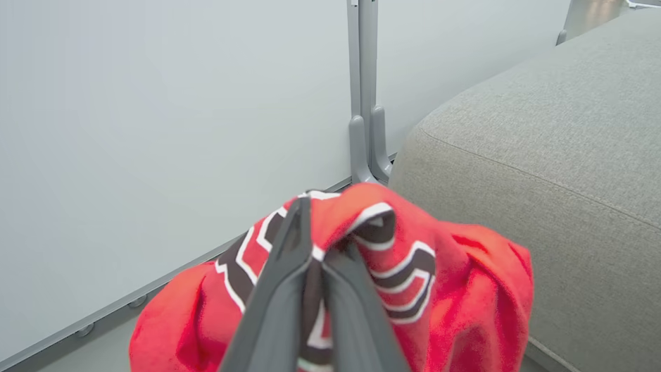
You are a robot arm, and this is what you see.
Pixel 212,32 is at a depth of 0.519 m.
From the lens, pixel 294,55 is about 0.631 m away.
Relative to the camera, pixel 196,175 sits at a depth of 0.601 m.
The z-distance from the camera to pixel 30,194 is 0.443 m.
